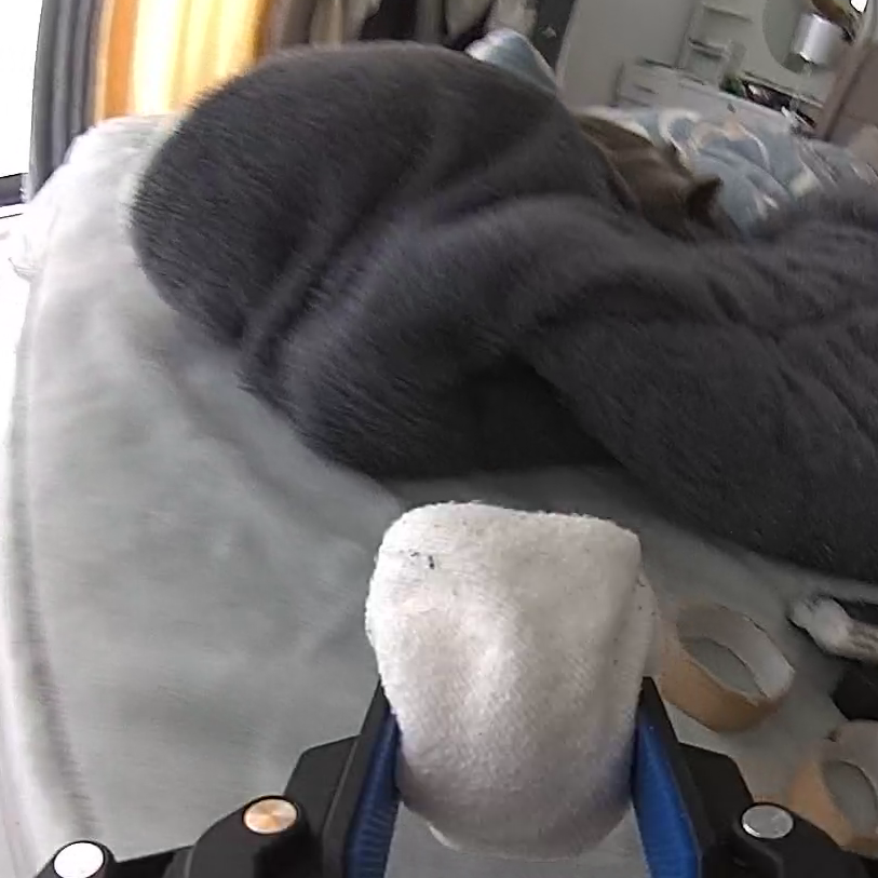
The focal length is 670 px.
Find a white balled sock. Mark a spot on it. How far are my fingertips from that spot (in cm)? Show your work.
Where the fingertips would meet: pixel (515, 698), depth ~ 13.1 cm
White balled sock: pixel (511, 630), depth ~ 9.9 cm
Ahead = object depth - fingertip depth = 9.9 - 13.1 = -3.2 cm
Right of the fingertips ~ -0.1 cm
Down from the fingertips ~ -1.9 cm
Distance = sqrt(ahead**2 + right**2 + down**2) = sqrt((-3.2)**2 + (-0.1)**2 + (-1.9)**2) = 3.7 cm
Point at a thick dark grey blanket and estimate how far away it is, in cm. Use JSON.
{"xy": [409, 244], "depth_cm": 22.5}
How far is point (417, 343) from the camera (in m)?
0.226
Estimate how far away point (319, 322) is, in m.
0.247
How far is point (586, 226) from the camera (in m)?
0.233
